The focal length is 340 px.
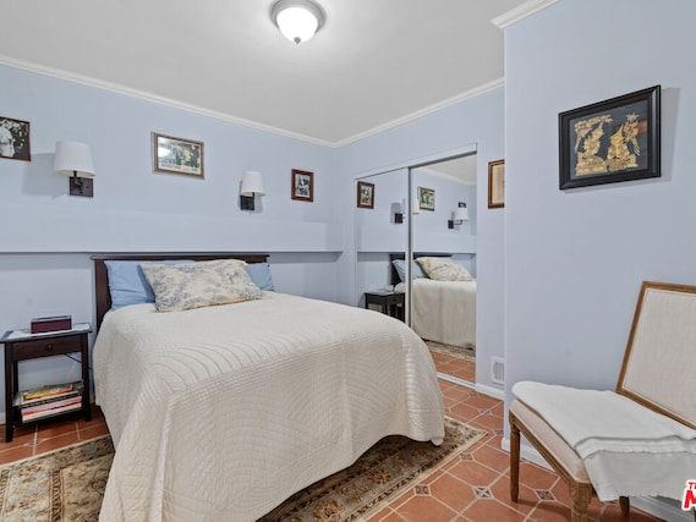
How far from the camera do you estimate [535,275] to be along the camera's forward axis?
185 centimetres

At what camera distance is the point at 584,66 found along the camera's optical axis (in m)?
1.67

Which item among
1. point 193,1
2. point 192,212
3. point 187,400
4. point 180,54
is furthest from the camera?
point 192,212

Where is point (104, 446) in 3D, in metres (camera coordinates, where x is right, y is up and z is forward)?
(-1.45, -1.11, 2.06)

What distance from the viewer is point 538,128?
182cm

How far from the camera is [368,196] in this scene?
12.6 feet

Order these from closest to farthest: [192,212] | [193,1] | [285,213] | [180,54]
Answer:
[193,1], [180,54], [192,212], [285,213]

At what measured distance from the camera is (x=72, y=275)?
2.57 meters

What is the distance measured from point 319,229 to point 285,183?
24.5 inches

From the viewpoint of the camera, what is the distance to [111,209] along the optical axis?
8.90 feet

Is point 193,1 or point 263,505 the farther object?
point 193,1

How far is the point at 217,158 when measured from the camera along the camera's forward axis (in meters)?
3.29

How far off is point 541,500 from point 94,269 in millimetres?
3191

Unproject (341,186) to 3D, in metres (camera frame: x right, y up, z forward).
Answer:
(-0.07, 0.90, 4.15)

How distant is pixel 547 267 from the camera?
1803mm

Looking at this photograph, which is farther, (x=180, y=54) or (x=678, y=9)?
(x=180, y=54)

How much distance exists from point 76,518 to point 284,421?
3.24 feet

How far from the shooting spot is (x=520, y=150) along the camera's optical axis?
1.89 meters

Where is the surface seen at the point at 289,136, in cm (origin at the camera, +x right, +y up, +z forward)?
(-64, 137, 378)

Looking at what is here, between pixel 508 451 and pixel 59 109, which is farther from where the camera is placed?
pixel 59 109

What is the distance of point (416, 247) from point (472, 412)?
1.62 meters

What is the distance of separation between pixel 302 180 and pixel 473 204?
75.4 inches

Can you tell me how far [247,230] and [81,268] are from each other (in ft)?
4.41
